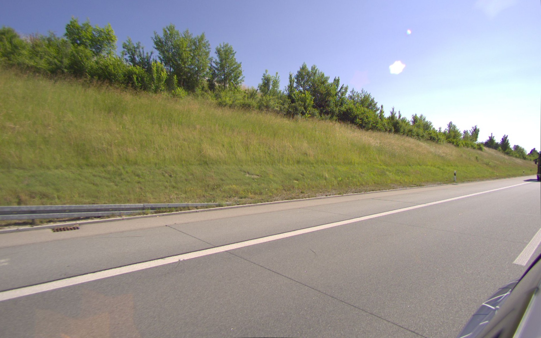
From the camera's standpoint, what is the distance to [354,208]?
9977 millimetres

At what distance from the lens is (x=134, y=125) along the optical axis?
1435 cm

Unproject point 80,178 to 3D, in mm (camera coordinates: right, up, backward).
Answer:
(-6390, -418, -9575)

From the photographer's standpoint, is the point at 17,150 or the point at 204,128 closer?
the point at 17,150

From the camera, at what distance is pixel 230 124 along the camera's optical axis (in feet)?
65.6

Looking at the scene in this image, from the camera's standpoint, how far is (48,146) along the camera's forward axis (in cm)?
1034

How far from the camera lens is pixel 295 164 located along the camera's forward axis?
17.7 meters

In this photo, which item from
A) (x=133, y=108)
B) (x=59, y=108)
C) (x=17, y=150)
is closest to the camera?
(x=17, y=150)

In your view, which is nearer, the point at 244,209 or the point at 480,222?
the point at 480,222

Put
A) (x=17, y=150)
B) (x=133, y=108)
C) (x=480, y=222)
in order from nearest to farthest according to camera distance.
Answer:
(x=480, y=222), (x=17, y=150), (x=133, y=108)

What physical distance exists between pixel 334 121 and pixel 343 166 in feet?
39.3

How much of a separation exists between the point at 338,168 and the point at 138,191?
45.5 feet

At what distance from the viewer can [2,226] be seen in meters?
6.40

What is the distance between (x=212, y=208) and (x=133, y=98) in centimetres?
1032

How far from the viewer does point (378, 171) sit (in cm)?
2290

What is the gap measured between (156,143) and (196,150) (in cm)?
191

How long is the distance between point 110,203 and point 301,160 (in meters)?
12.3

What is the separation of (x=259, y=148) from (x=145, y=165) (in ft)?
25.5

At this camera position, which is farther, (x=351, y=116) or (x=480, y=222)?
(x=351, y=116)

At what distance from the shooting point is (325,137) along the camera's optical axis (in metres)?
25.7

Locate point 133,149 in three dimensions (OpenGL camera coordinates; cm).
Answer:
(-584, 69, -1225)

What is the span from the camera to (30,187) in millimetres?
8345

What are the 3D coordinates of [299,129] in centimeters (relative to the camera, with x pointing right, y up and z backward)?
(288, 310, -2511)
